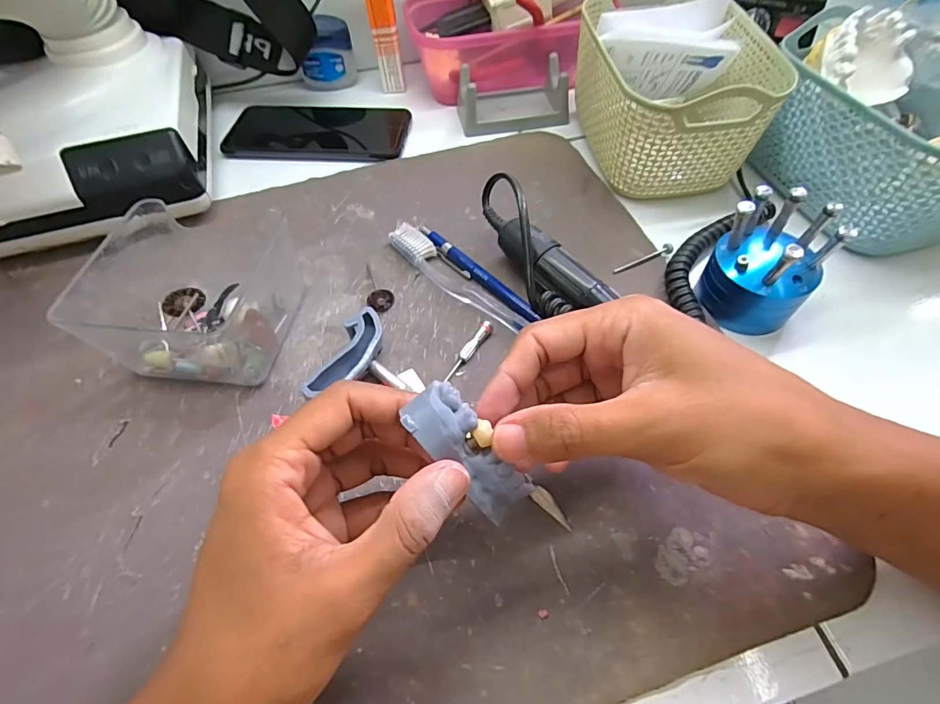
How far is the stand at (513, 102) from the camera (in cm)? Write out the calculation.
Endpoints: (457, 102), (569, 88)
Actual size ≈ 10.3 cm
Size in the image = √((569 − 457)² + (102 − 88)²) = 113 px
Focal length ≈ 460 px
Distance = focal length × actual size ÷ size in the image = 460 × 10.3 ÷ 113 = 41.9 cm
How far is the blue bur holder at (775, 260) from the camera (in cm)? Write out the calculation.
Endpoints: (833, 203), (734, 332)
Actual size ≈ 9.7 cm
Size in the image = √((833 − 734)² + (332 − 203)²) = 163 px
Distance = focal length × actual size ÷ size in the image = 460 × 9.7 ÷ 163 = 27.4 cm
